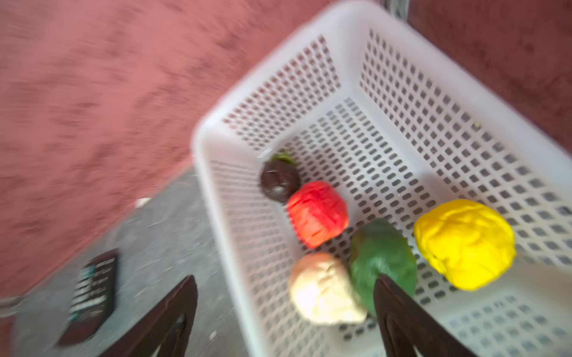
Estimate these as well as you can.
Which side of the frame, right or left, would you cut away to lose the yellow-green fruit seen at column 463, row 234 while keeping the red fruit seen at column 316, row 207?
Answer:
right
If a box is put right beside the red fruit seen at column 316, row 207 on its left-hand side in the picture, is it horizontally closer to the yellow-green fruit seen at column 463, row 234 than the red fruit seen at column 316, row 207 is?
Answer:
no
